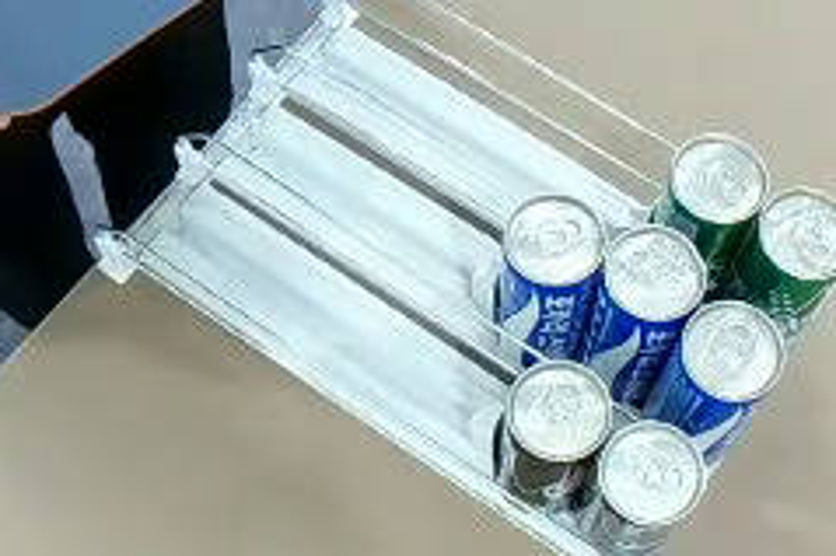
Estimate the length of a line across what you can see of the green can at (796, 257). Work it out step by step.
True span ~ 4.8 cm
Edges: (757, 229), (834, 284)
Span in pixels = sqrt((834 - 757)**2 + (284 - 229)**2) = 95 px
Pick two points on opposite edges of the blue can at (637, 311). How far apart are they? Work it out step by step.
True span ~ 4.6 cm
Edges: (598, 290), (679, 333)
Span in pixels = sqrt((679 - 598)**2 + (333 - 290)**2) = 92 px
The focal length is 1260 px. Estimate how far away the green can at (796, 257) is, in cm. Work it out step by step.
Depth = focal length * true span / span in pixels = 1260 * 4.8 / 95 = 63.7 cm
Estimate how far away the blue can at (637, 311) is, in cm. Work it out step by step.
Depth = focal length * true span / span in pixels = 1260 * 4.6 / 92 = 63.0 cm
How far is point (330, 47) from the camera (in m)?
0.81
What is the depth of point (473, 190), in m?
0.78
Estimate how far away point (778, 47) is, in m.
0.81
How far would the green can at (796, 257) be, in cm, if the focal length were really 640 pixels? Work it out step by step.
Depth = focal length * true span / span in pixels = 640 * 4.8 / 95 = 32.3 cm
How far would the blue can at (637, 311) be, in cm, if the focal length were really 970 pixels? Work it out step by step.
Depth = focal length * true span / span in pixels = 970 * 4.6 / 92 = 48.5 cm
